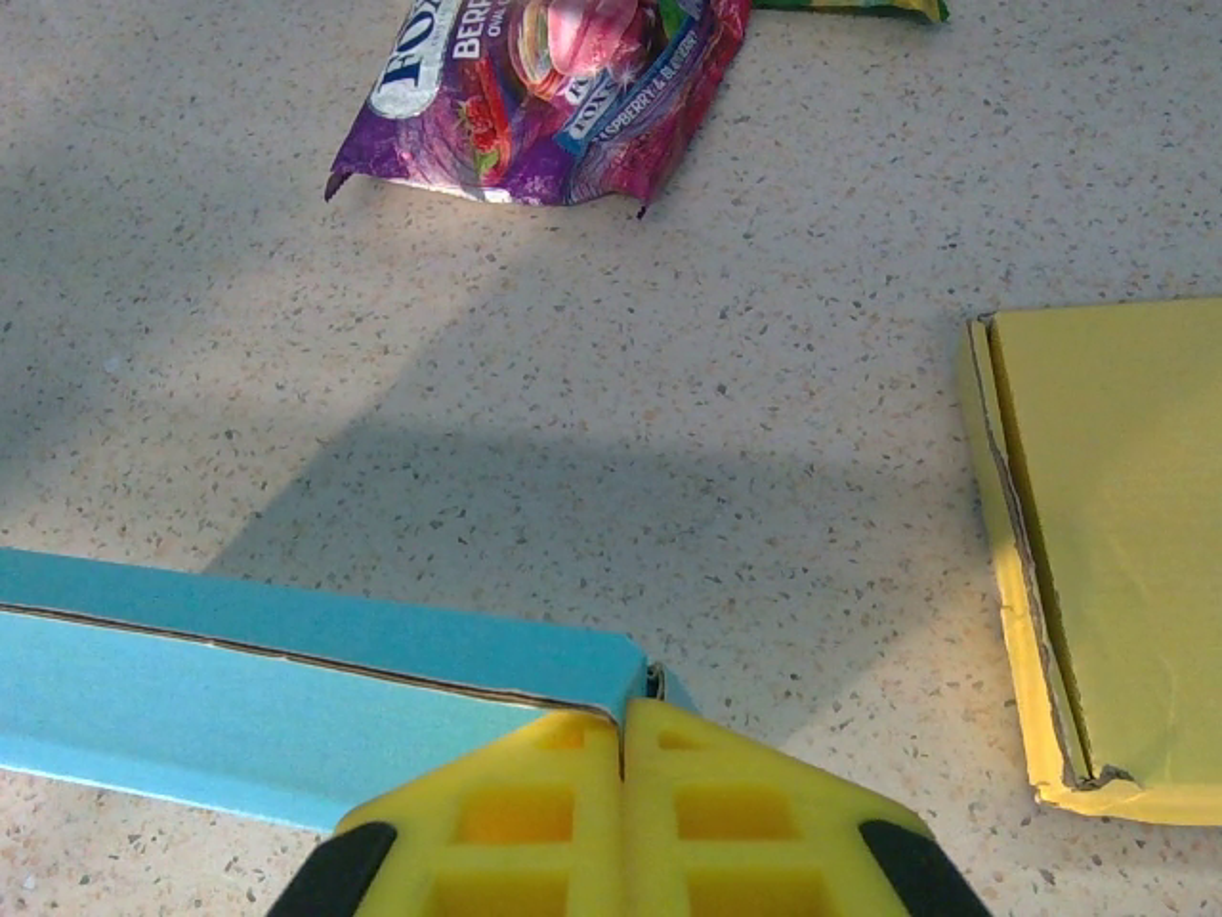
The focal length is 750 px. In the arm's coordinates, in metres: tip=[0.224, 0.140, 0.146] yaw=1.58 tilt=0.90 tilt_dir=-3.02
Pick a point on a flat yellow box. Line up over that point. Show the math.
Flat yellow box: pixel (1119, 554)
Going straight down, the gripper lands at: (693, 783)
Error right in the picture ~ 0.114 m
Error up in the picture ~ 0.051 m
Picture right, in the arm's axes = (cos(yaw), sin(yaw)) = (cos(1.58), sin(1.58)) = (-0.009, 1.000)
Picture up, in the arm's axes = (-sin(yaw), cos(yaw)) = (-1.000, -0.009)
Move = error right * picture right + error up * picture up = 0.114 * (-0.009, 1.000) + 0.051 * (-1.000, -0.009) = (-0.052, 0.114) m
New position = tip + move = (0.224, 0.140) + (-0.052, 0.114) = (0.172, 0.254) m
Length of the move = sqrt((-0.052)**2 + 0.114**2) = 0.125 m
Lined up to begin with (within 0.02 m)? 0.125 >= 0.02, so no
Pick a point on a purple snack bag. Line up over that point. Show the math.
Purple snack bag: pixel (545, 88)
Going straight down, the gripper lands at: (693, 783)
Error right in the picture ~ -0.043 m
Error up in the picture ~ 0.251 m
Picture right, in the arm's axes = (cos(yaw), sin(yaw)) = (cos(1.58), sin(1.58)) = (-0.009, 1.000)
Picture up, in the arm's axes = (-sin(yaw), cos(yaw)) = (-1.000, -0.009)
Move = error right * picture right + error up * picture up = -0.043 * (-0.009, 1.000) + 0.251 * (-1.000, -0.009) = (-0.251, -0.045) m
New position = tip + move = (0.224, 0.140) + (-0.251, -0.045) = (-0.027, 0.095) m
Length of the move = sqrt((-0.251)**2 + (-0.045)**2) = 0.255 m
Lined up to begin with (within 0.02 m)? 0.255 >= 0.02, so no
